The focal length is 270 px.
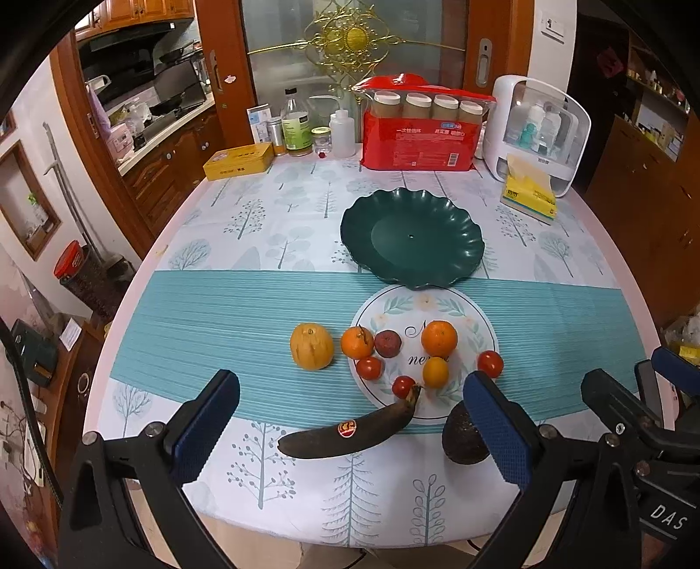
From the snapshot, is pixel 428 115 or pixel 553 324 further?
pixel 428 115

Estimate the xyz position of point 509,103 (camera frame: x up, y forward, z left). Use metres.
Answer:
(0.430, 0.403, -0.358)

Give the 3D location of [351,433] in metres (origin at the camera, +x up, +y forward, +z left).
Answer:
(-0.137, 0.246, -0.003)

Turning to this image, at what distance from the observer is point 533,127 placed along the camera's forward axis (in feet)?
1.560

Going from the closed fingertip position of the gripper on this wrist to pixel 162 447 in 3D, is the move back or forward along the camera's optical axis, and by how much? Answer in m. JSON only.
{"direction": "back", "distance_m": 0.072}

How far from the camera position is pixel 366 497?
22.9 cm

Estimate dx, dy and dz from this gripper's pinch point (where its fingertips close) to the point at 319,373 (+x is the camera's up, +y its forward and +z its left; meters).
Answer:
(-0.058, 0.187, 0.035)

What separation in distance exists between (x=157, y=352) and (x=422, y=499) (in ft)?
1.359

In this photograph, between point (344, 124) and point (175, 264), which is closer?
point (175, 264)

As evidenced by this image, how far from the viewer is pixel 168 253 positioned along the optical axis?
46.2 cm

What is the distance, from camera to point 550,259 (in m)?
0.415

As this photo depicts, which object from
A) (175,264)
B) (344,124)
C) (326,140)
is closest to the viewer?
(175,264)

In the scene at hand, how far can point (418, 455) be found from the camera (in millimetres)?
253

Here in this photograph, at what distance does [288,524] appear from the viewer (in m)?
0.209

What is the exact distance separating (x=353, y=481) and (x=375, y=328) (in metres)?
0.195

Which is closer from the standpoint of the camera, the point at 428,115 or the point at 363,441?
the point at 363,441

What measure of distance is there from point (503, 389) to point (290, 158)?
71.2 cm

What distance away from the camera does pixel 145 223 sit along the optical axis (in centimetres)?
107.2

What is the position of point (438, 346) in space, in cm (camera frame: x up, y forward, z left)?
(-5.8, 30.1, -10.6)

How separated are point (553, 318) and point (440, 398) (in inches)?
9.54

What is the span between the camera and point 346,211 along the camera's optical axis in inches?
17.85

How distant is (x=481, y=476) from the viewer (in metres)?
0.229

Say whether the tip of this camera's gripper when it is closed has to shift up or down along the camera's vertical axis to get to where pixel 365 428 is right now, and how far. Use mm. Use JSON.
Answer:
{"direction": "down", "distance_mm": 98}

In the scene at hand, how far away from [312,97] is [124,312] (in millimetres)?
625

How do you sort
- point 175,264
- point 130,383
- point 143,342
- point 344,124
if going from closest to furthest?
point 130,383
point 143,342
point 175,264
point 344,124

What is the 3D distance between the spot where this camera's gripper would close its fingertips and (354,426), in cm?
15.6

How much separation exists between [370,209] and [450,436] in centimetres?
38.9
